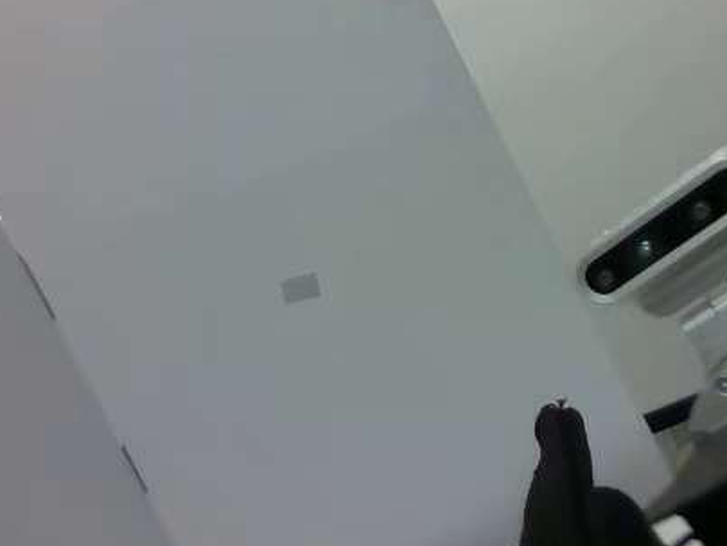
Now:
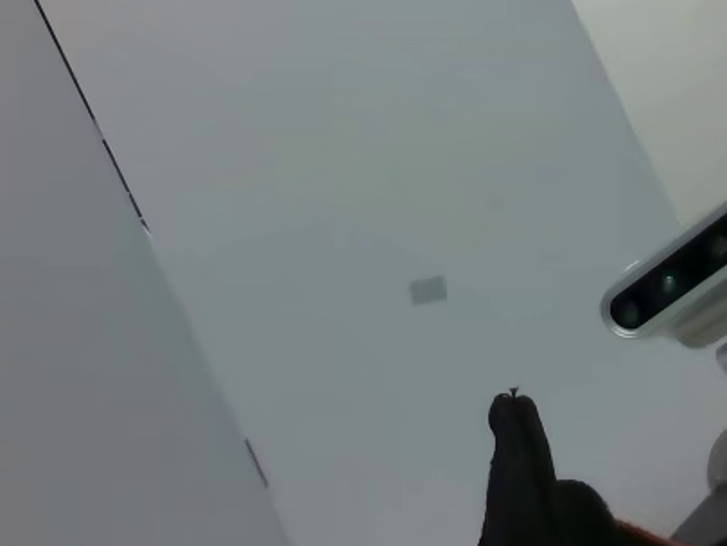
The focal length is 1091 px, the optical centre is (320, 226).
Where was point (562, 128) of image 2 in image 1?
[426, 124]
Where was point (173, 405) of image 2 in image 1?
[43, 417]
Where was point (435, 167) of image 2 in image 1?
[303, 165]
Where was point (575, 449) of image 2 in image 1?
[448, 437]
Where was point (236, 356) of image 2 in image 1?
[108, 362]
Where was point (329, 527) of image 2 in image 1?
[209, 528]
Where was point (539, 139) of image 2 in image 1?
[404, 135]
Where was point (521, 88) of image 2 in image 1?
[385, 85]
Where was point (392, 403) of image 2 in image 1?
[268, 401]
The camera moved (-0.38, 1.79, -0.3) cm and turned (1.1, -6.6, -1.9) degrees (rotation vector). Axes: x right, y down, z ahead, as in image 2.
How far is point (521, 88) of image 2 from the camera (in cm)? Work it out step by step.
In image 1: (385, 85)
Lens distortion: small
Corrected for the turn = (385, 85) rotated by (-1.1, 6.6, 1.9) degrees = (517, 109)
Parallax in y = 109 − 88 = 21 px
Pixels from centre = 109 − 226 = -117 px
Depth = (focal length × move down − pixels from centre × move ahead) / parallax = (1091 × 1.79 − (-117) × (-0.3)) / 21 = (1952.89 − 35.1) / 21 = 1917.79 / 21 = 91.3 cm
